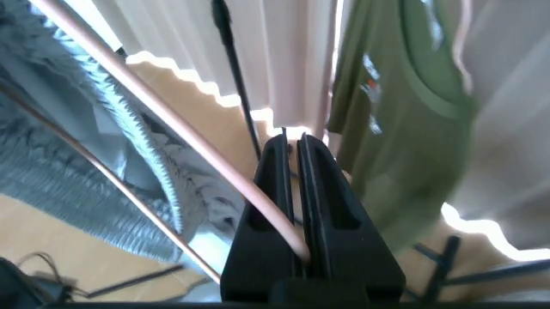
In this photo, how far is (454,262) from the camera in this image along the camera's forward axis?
0.944m

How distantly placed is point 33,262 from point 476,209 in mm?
1793

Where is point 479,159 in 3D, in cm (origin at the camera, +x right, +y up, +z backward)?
(57.8, -1.0, -76.5)

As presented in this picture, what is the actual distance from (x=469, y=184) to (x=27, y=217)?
1846 mm

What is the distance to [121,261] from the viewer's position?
1.155m

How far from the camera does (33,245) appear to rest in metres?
1.242

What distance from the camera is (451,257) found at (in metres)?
0.952

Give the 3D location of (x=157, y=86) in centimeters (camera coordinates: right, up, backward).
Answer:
(-59.3, 36.2, -145.5)

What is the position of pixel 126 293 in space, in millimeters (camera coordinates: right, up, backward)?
(-572, -546, -1097)

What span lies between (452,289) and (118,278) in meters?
1.243

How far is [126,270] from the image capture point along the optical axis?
1137 mm

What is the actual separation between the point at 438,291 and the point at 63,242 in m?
1.513

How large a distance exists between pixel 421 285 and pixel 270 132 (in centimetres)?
79.2

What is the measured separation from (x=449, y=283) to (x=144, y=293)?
43.44 inches

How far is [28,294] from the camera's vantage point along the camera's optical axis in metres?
0.415

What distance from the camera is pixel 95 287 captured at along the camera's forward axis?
1.128 meters

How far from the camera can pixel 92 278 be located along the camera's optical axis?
3.758 feet

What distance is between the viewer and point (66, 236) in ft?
4.059
